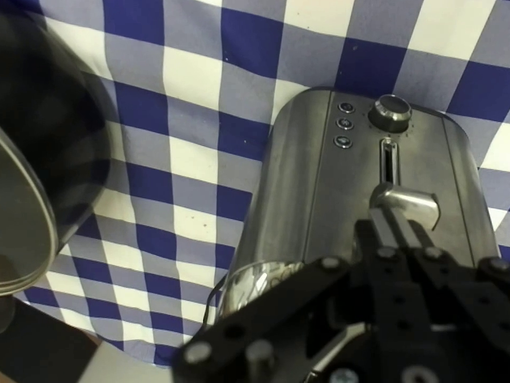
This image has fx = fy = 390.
Q1. Can you estimate how wide the knob @ <391, 110> actually is? Tell me briefly.
A1. That'd be about 2.4 cm.

Q2. How far away does the knob @ <391, 110> sit from the point where this was shot? Tell me briefly.
A2. 24.2 cm or so.

